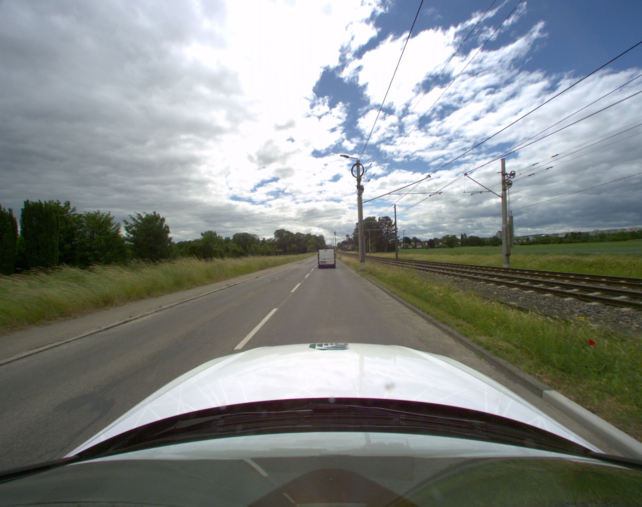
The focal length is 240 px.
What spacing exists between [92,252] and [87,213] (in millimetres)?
2530

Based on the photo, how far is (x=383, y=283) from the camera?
11.3 meters

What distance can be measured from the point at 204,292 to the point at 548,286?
14.2 meters

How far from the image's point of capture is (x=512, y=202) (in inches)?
722

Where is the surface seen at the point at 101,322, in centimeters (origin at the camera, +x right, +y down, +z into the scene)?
(-566, 175, 608)

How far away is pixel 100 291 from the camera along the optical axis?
26.1 ft

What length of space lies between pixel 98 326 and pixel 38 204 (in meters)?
11.6

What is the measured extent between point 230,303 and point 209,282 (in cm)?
669

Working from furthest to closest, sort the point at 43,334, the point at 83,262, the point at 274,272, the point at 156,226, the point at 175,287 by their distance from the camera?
the point at 274,272
the point at 156,226
the point at 83,262
the point at 175,287
the point at 43,334

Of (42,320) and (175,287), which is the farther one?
(175,287)

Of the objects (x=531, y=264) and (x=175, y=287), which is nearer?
(x=175, y=287)

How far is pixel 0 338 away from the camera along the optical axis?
4.97m

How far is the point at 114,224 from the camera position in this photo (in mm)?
16135

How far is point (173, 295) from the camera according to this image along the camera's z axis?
1014cm

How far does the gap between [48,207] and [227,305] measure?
14343 millimetres

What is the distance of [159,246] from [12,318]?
12718mm

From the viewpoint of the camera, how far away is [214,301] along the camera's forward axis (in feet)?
28.1

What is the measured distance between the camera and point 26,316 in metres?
5.85

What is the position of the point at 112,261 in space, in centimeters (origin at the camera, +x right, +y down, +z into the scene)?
(-1367, 57, 1542)

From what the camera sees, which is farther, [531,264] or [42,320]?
[531,264]

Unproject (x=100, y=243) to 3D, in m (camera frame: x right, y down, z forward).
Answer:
(-13.89, -0.49, 14.84)

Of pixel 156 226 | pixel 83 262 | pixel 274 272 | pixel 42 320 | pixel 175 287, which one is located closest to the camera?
pixel 42 320

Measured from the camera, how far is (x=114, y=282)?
9.52 metres
